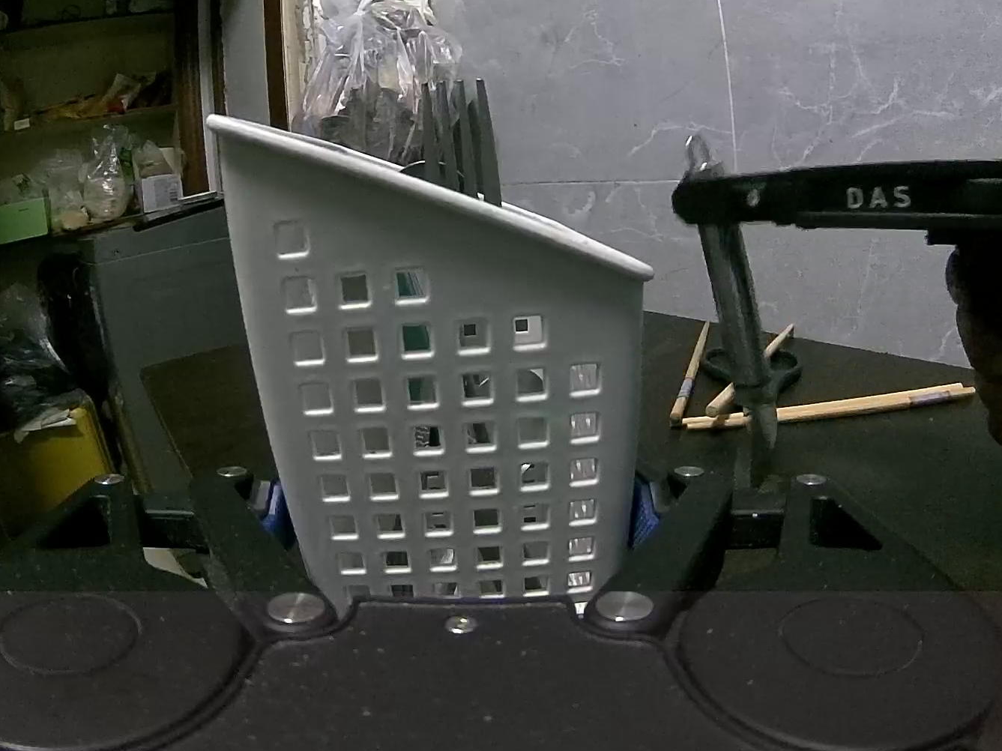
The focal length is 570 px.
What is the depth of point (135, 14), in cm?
156.1
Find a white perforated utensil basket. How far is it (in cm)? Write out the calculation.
Pixel: (439, 394)
Edges: (252, 361), (641, 355)
Size in the image = √((641 − 252)² + (361 − 355)²) = 389 px
Actual size ≈ 6.7 cm
Distance from the camera = focal length × actual size / size in the image = 570 × 6.7 / 389 = 9.8 cm
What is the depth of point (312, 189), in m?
0.086
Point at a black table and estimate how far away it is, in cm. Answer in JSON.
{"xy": [917, 475], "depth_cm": 22.3}
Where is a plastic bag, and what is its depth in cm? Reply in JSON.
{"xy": [379, 72], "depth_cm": 60.7}
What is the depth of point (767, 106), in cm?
43.4
